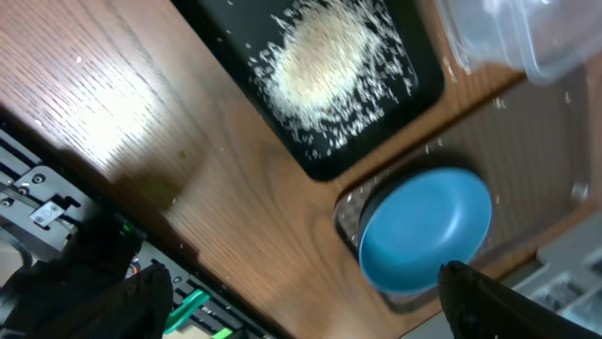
The approach depth from the fingertips to the light-blue bowl @ (425,221) is about 315 millimetres.
With respect to the gripper tips, the lateral displacement of the light-blue bowl @ (425,221) is 187 millimetres to the right.
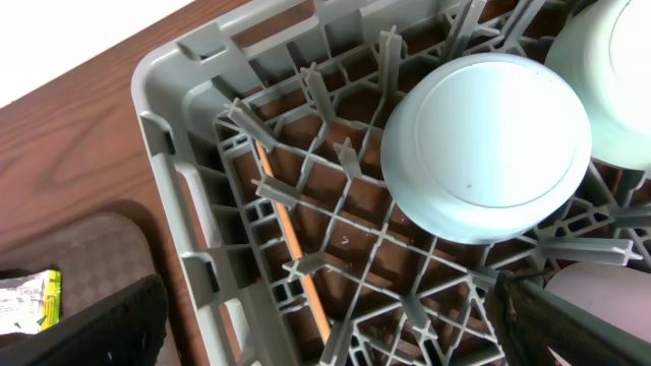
The approach depth from the fingertips to the wooden stick @ (286,222) is about 151 millimetres.
With respect to the gripper tips, the lateral displacement of the wooden stick @ (286,222) is 29 millimetres to the left.
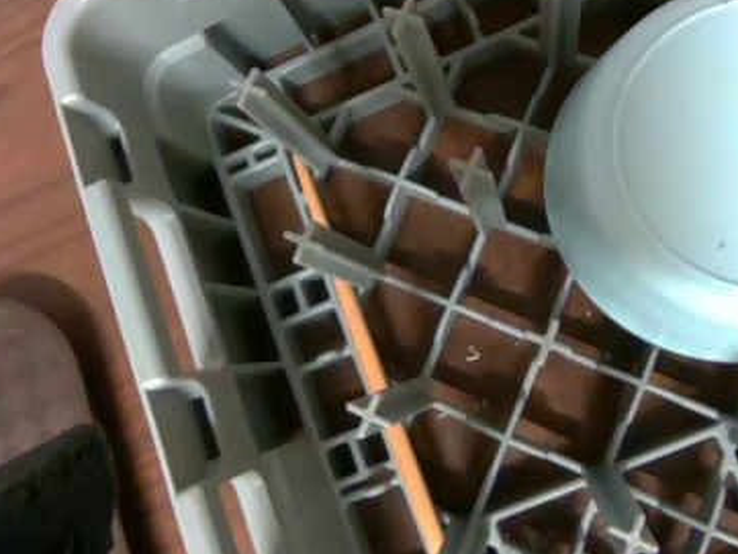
The approach depth from the fingertips to the wooden stick @ (358,330) is about 148 millimetres.
With respect to the gripper tips, the lateral displacement of the wooden stick @ (358,330) is 28 millimetres to the left.
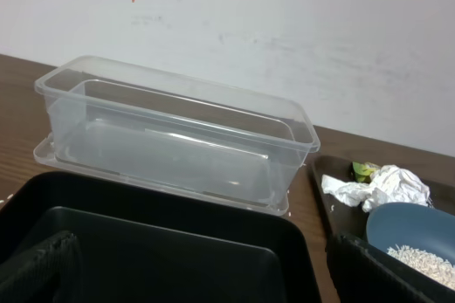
The approach depth from the fingertips to the black tray @ (175,249) is about 136 millimetres.
With respect to the gripper tips, the lateral displacement of the black tray @ (175,249) is 27 millimetres to the left.
